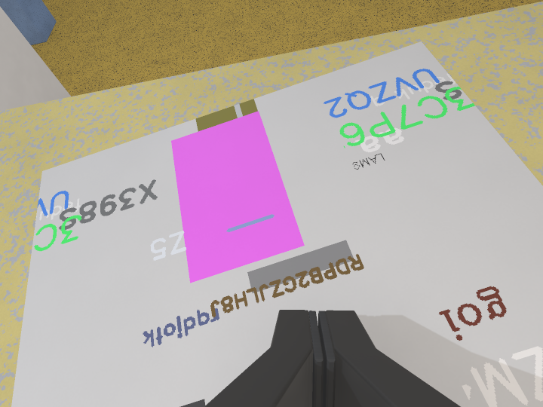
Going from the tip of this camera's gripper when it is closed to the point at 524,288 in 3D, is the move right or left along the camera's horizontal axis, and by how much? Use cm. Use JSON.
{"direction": "right", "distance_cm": 6.9}

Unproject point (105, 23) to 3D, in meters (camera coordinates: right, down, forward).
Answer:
(-0.696, -0.753, 1.733)

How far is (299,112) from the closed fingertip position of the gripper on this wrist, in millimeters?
116

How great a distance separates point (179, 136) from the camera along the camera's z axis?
212mm

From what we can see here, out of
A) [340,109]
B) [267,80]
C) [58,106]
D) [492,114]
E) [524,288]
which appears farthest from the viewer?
[58,106]

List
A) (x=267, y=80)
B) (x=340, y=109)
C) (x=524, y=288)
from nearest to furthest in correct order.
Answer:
(x=524, y=288), (x=340, y=109), (x=267, y=80)

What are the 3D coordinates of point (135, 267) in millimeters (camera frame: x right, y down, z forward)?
(-57, 27, 173)

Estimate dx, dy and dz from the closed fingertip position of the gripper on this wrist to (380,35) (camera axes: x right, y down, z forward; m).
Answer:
(0.045, -0.135, 0.095)

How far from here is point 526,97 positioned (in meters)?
0.179

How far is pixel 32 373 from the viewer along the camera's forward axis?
0.510ft

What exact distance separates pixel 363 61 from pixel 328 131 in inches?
1.99

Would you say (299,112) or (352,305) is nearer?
(352,305)

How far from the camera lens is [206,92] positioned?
0.228m

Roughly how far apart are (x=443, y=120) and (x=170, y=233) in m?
0.128

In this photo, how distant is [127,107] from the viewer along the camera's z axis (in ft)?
0.774

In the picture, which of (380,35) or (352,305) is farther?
(380,35)

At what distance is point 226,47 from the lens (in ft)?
4.748

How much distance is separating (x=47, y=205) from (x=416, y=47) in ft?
0.662

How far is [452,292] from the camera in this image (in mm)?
139

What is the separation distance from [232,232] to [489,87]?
0.434ft

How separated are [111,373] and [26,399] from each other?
3.3cm

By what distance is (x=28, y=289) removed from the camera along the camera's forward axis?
17.8 centimetres

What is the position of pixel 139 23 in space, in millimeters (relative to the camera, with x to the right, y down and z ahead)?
(-535, -726, 1672)

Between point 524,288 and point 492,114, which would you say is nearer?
point 524,288

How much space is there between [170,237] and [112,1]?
2.005m

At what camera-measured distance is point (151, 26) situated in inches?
64.56
